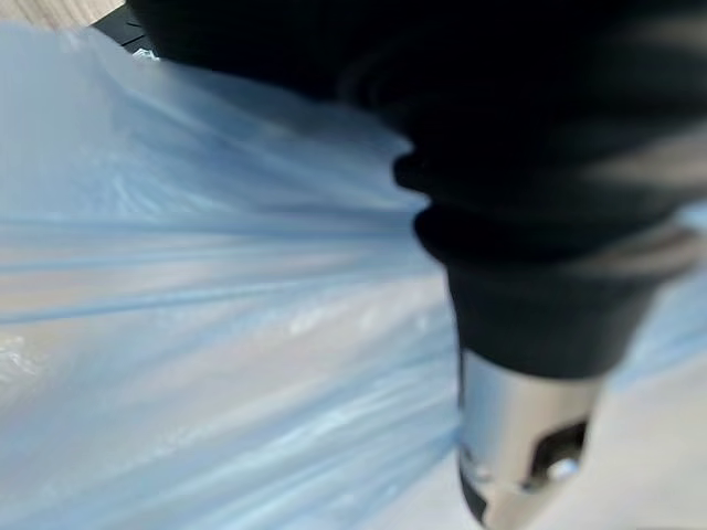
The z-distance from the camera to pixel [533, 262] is 0.076 meters.
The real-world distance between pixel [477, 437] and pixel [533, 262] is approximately 0.063 meters.
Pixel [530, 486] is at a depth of 0.108 meters.
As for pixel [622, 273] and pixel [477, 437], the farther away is pixel [477, 437].
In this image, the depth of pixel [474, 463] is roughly 0.113 meters.
